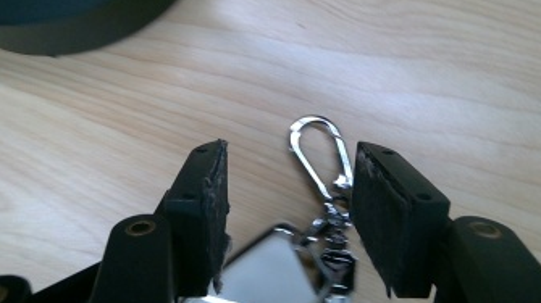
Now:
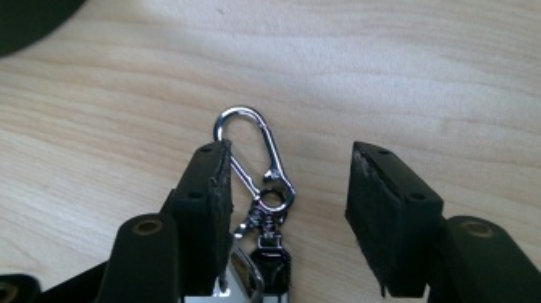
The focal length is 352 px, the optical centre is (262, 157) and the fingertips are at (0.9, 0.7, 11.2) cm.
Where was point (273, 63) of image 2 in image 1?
[347, 78]
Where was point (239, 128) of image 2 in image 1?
[313, 137]
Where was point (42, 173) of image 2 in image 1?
[120, 163]
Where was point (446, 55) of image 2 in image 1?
[507, 84]
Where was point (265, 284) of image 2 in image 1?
[331, 286]
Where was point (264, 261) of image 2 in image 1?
[331, 264]
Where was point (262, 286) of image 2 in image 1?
[328, 288]
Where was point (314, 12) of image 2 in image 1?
[387, 34]
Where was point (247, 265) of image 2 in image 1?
[318, 267]
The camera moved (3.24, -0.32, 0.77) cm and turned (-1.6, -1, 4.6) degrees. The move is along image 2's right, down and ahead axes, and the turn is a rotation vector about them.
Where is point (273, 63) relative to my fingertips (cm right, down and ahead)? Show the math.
Match in image 1: (347, 78)
Lens distortion: small
With the camera's turn undone = (347, 78) rotated by (1.6, 1, -4.6) degrees = (347, 60)
Parallax in x = 347 - 273 = 74 px
Pixels from centre = 347 - 262 = 85 px
Depth = (focal length * move right - pixels from centre * move ahead) / parallax = (352 * 3.24 - 85 * 0.77) / 74 = (1140.48 - 65.45) / 74 = 1075.03 / 74 = 14.5 cm
Right of the camera = (x - centre x) * depth / focal length = (273 - 262) * 14.5 / 352 = 0.5 cm
Down from the camera = (y - centre y) * depth / focal length = (63 - 157) * 14.5 / 352 = -3.9 cm
Offset = (right, down, depth) - fingertips = (0.5, -3.9, 14.5) - (0.9, 0.7, 11.2) = (-0.4, -4.6, 3.3) cm
Would the fingertips close on that exact spot? no
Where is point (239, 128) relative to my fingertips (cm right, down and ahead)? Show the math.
Match in image 1: (313, 137)
Lens distortion: small
With the camera's turn undone = (313, 137) rotated by (1.6, 1, -4.6) degrees = (317, 123)
Parallax in x = 317 - 239 = 78 px
Pixels from centre = 317 - 262 = 55 px
Depth = (focal length * move right - pixels from centre * move ahead) / parallax = (352 * 3.24 - 55 * 0.77) / 78 = (1140.48 - 42.35) / 78 = 1098.13 / 78 = 14.1 cm
Right of the camera = (x - centre x) * depth / focal length = (239 - 262) * 14.1 / 352 = -0.9 cm
Down from the camera = (y - centre y) * depth / focal length = (128 - 157) * 14.1 / 352 = -1.2 cm
Offset = (right, down, depth) - fingertips = (-0.9, -1.2, 14.1) - (0.9, 0.7, 11.2) = (-1.8, -1.9, 2.9) cm
Would the fingertips close on that exact spot? no
